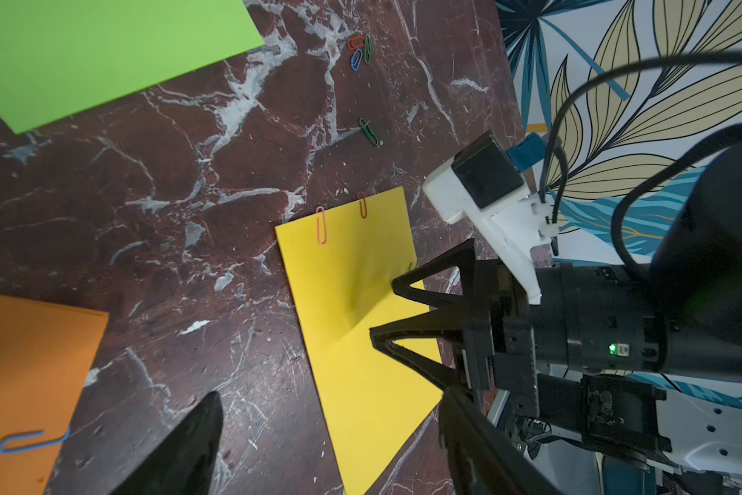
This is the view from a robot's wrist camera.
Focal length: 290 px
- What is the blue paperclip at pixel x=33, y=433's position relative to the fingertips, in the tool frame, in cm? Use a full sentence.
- Seen from the gripper's frame, the fingertips reach the blue paperclip at pixel x=33, y=433 by moving 12.4 centimetres to the left, 3.3 centimetres down and 0.9 centimetres forward.
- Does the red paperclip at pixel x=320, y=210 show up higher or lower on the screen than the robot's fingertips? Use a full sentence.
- In the shot, the red paperclip at pixel x=320, y=210 appears higher than the robot's fingertips.
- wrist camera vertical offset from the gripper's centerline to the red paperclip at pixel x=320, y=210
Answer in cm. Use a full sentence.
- In the tool frame, the up-or-down offset from the tool line to the red paperclip at pixel x=320, y=210 is 0.4 centimetres up.
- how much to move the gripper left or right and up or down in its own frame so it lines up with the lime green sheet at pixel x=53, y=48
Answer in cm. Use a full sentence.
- The sideways and vertical offset from the gripper's axis to the lime green sheet at pixel x=53, y=48 is 13.0 centimetres to the left and 10.2 centimetres up.
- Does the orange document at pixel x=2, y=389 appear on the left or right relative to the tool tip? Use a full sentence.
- The orange document at pixel x=2, y=389 lies to the gripper's left.
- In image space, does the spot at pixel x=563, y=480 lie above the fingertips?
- No.
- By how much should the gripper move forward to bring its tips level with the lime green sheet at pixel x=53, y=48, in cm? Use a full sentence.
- The lime green sheet at pixel x=53, y=48 lies ahead of the gripper tips, along the gripper axis, by 9.4 centimetres.
